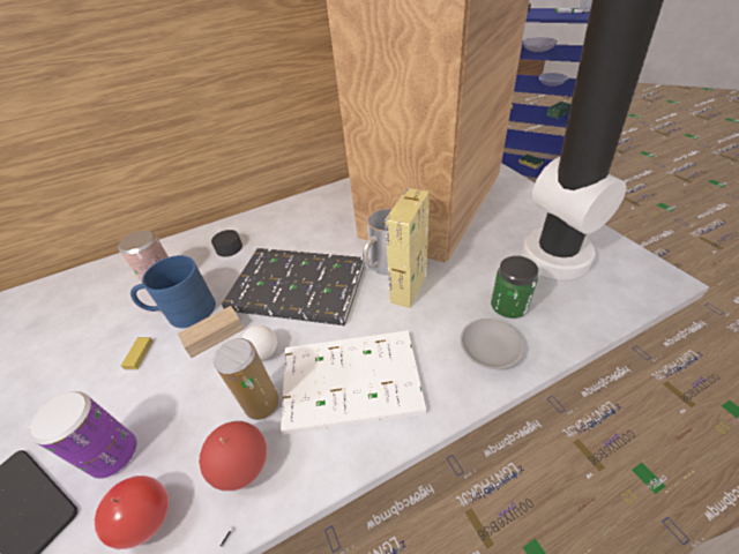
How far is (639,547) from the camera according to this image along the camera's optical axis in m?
0.918

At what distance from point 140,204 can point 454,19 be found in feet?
2.423

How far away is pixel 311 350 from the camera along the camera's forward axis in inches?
24.61

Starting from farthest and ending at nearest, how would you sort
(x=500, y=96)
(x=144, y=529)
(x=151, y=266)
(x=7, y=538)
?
(x=500, y=96) > (x=151, y=266) > (x=7, y=538) > (x=144, y=529)

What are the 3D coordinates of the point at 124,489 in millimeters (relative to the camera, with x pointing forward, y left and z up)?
(442, 282, -245)

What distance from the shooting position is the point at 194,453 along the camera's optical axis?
21.05 inches

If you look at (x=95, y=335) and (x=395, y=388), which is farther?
(x=95, y=335)

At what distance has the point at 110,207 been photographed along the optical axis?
831 mm

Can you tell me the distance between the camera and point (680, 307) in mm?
666

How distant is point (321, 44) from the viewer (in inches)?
32.50

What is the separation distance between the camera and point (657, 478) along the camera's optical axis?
3.343 feet

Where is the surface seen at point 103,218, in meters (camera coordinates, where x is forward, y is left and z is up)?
(0.838, 0.580, 0.127)

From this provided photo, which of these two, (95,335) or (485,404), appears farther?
(95,335)

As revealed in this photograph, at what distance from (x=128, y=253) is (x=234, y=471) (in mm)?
441

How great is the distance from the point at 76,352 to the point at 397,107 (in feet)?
2.271

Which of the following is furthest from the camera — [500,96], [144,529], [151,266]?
[500,96]

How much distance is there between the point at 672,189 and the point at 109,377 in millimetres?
2406

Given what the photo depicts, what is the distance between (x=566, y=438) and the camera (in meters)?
1.111

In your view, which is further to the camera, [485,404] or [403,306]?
[403,306]

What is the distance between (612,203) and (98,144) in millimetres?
942

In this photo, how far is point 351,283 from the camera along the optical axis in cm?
72.0

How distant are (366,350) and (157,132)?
2.030ft

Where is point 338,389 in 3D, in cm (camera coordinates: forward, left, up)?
(57.1, 4.5, -16.7)
